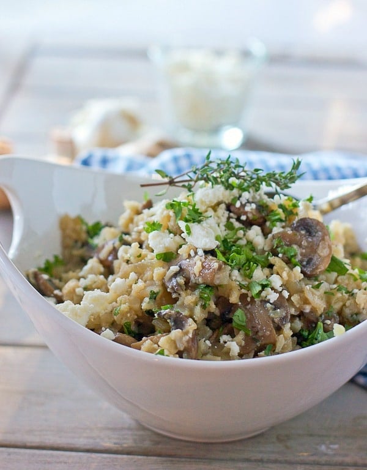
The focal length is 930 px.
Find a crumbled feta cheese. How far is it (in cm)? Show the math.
Pixel: (201, 234)
Endpoints: (180, 227), (218, 242)
Apparent size = √((218 - 180)² + (242 - 227)²) = 41 px
Physical size ≈ 2.2 cm
Depth = focal length × physical size / apparent size = 930 × 2.2 / 41 = 49.9 cm
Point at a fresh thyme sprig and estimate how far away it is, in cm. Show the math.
Pixel: (229, 176)
Endpoints: (140, 185), (301, 175)
Apparent size = √((301 - 140)² + (185 - 175)²) = 161 px
Physical size ≈ 9.2 cm
Depth = focal length × physical size / apparent size = 930 × 9.2 / 161 = 53.1 cm
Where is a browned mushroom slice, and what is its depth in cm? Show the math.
Pixel: (198, 273)
Endpoints: (164, 279), (228, 267)
Apparent size = √((228 - 164)² + (279 - 267)²) = 65 px
Physical size ≈ 3.4 cm
Depth = focal length × physical size / apparent size = 930 × 3.4 / 65 = 48.6 cm
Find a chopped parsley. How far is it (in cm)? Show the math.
Pixel: (186, 210)
Endpoints: (167, 202), (204, 219)
Apparent size = √((204 - 167)² + (219 - 202)²) = 41 px
Physical size ≈ 2.3 cm
Depth = focal length × physical size / apparent size = 930 × 2.3 / 41 = 52.2 cm
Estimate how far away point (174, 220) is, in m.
0.518
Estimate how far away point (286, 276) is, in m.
0.495
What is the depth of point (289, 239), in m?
0.515
